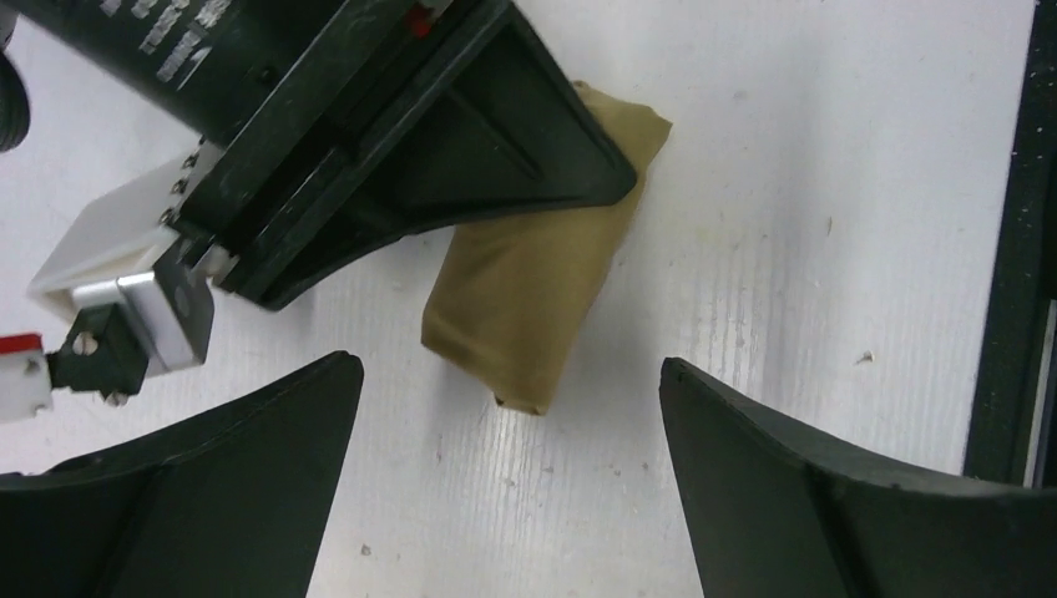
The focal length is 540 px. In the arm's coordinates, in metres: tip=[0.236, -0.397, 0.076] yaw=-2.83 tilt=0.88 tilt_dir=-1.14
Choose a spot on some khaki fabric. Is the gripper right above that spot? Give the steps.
Khaki fabric: pixel (526, 262)
Where the gripper would land: (533, 348)
Error right in the picture ≈ -0.002 m
Error up in the picture ≈ 0.031 m
Picture right, in the arm's axes = (cos(yaw), sin(yaw)) = (cos(-2.83), sin(-2.83)) = (-0.952, -0.307)
Picture up, in the arm's axes = (-sin(yaw), cos(yaw)) = (0.307, -0.952)
Move = error right × picture right + error up × picture up = -0.002 × (-0.952, -0.307) + 0.031 × (0.307, -0.952) = (0.011, -0.029) m
Target = tip + move = (0.236, -0.397) + (0.011, -0.029) = (0.247, -0.426) m
Length of the move = √(0.011² + (-0.029)²) = 0.031 m
Lined up (within 0.02 m)? 0.031 ≥ 0.02, so no
